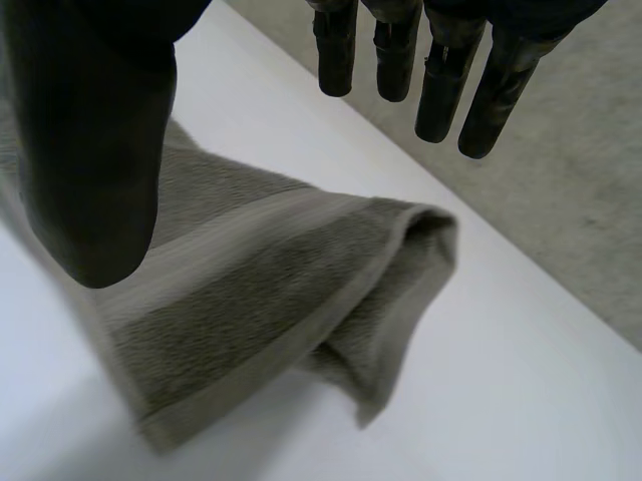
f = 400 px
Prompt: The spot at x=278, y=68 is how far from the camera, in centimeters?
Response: 73.0 centimeters

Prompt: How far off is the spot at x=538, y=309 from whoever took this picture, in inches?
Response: 21.6 inches

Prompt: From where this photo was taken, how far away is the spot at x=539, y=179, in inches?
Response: 25.9 inches

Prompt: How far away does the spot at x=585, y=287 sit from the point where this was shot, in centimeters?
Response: 66.3 centimeters

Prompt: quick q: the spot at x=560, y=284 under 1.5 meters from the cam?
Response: Yep

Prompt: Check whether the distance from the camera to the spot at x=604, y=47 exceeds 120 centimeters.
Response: Nope

